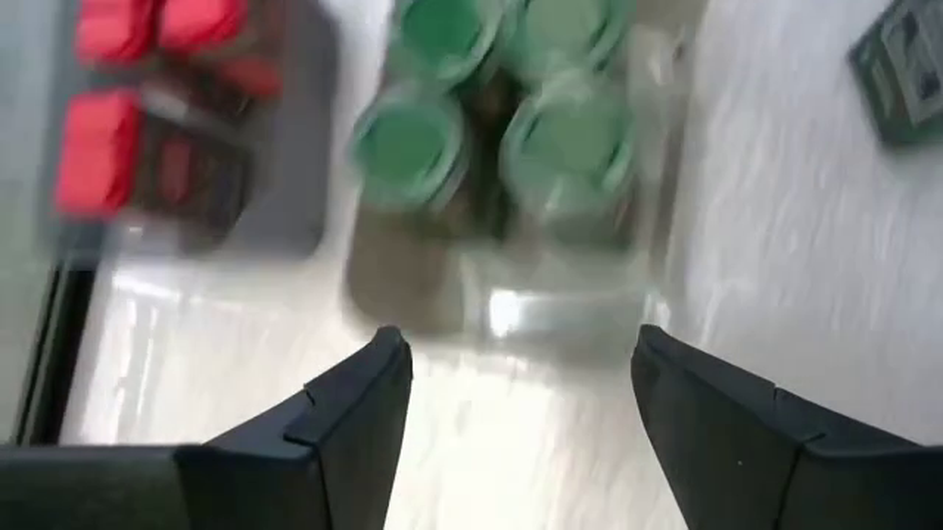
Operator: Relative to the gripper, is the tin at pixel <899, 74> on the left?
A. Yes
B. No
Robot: B. No
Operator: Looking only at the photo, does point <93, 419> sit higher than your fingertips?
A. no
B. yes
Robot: A. no
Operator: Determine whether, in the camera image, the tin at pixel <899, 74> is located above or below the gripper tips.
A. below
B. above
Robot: B. above
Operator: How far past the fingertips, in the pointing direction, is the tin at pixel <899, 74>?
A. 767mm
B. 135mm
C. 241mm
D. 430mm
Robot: B. 135mm
